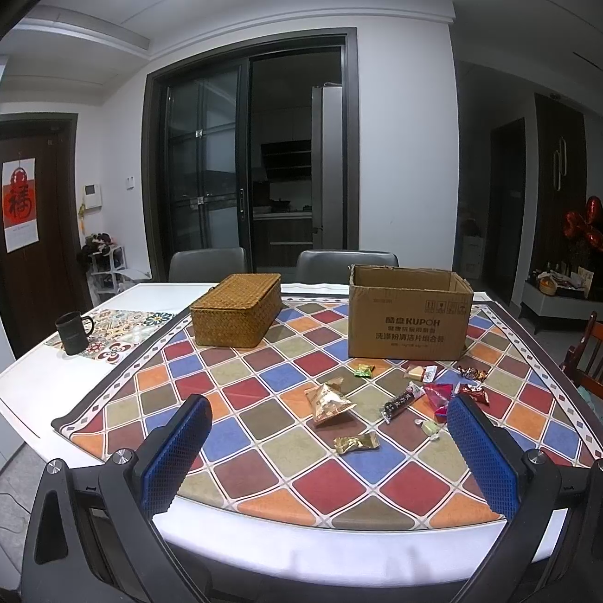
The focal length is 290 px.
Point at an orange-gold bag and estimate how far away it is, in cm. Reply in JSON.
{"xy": [329, 399], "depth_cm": 40.0}
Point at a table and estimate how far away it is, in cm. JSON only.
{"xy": [286, 552], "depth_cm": 21.2}
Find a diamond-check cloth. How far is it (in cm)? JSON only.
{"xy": [259, 445], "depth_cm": 35.2}
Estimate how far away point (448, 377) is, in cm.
48.7
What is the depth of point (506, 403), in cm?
40.5
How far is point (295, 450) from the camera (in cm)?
34.9
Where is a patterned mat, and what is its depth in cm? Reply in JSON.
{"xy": [124, 332], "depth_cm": 65.1}
